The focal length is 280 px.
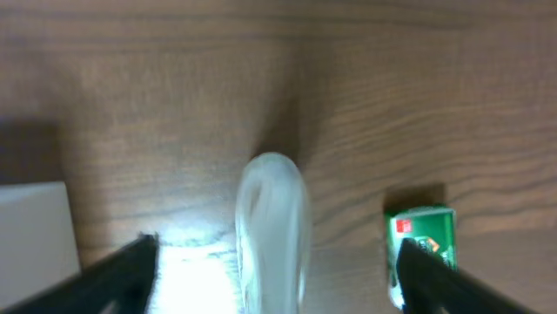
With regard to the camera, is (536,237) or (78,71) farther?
(536,237)

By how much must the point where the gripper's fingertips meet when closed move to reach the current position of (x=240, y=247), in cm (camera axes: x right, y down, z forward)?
(-3.2, 4.9, 16.4)

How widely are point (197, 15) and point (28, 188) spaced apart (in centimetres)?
20.2

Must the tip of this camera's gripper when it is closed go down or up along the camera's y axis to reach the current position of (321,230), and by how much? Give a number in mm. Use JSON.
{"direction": "down", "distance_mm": 35}

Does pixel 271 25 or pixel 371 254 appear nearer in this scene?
pixel 271 25

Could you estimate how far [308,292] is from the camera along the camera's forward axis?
10.74 inches

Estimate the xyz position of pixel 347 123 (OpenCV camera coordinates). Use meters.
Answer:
(0.064, -0.029, 0.253)

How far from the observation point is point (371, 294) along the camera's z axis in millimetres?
275

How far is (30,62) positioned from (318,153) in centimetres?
26.0

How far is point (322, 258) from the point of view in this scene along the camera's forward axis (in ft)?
0.88

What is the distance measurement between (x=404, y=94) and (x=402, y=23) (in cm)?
6.0

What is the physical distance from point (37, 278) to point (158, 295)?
9.7cm

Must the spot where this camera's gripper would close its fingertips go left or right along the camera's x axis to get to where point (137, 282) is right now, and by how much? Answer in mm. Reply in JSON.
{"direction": "left", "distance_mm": 41}

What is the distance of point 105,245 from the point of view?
26.1 centimetres

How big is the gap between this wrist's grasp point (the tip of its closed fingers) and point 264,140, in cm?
16.5

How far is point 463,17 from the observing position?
24.3cm

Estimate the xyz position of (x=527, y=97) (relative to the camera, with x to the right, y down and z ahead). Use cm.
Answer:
(22.9, -5.3, 25.4)

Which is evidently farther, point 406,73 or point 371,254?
point 371,254

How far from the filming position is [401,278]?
0.09 meters

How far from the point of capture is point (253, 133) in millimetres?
251

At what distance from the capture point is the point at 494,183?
0.864 ft

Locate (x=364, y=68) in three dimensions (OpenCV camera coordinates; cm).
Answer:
(7.7, -7.6, 24.7)

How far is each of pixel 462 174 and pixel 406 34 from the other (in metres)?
0.14

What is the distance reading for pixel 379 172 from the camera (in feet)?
0.85

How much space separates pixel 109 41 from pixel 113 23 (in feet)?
0.05
